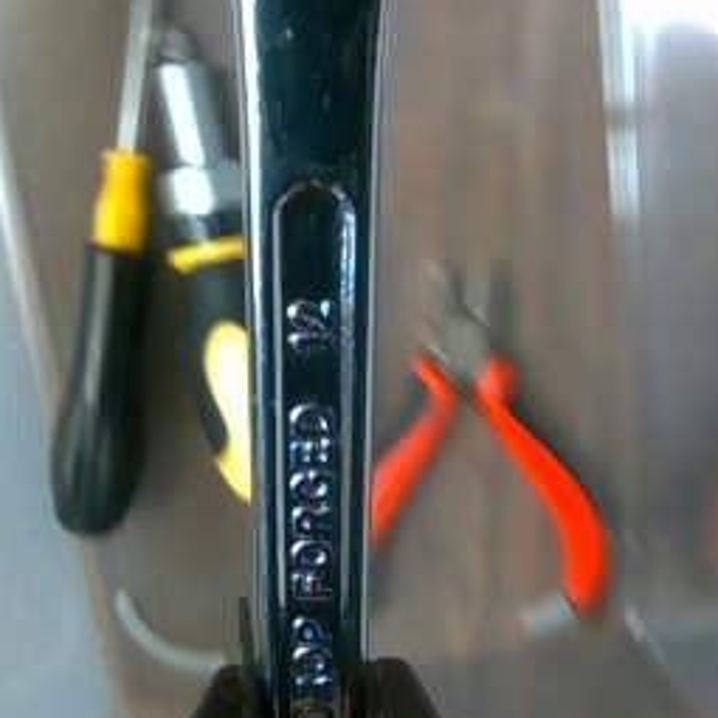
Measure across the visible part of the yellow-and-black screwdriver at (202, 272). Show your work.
Physical size ≈ 10.7 cm
Endpoints: (193, 48), (211, 453)
Size in pixels = sqrt((211 - 193)^2 + (453 - 48)^2) = 405 px
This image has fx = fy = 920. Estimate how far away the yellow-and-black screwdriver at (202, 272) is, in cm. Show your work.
Distance from the camera = focal length * physical size / size in pixels = 920 * 10.7 / 405 = 24.3 cm
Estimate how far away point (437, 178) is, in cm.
24.6
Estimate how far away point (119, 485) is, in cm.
24.5
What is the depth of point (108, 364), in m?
0.237
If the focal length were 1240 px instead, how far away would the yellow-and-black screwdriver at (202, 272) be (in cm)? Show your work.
Distance from the camera = focal length * physical size / size in pixels = 1240 * 10.7 / 405 = 32.8 cm
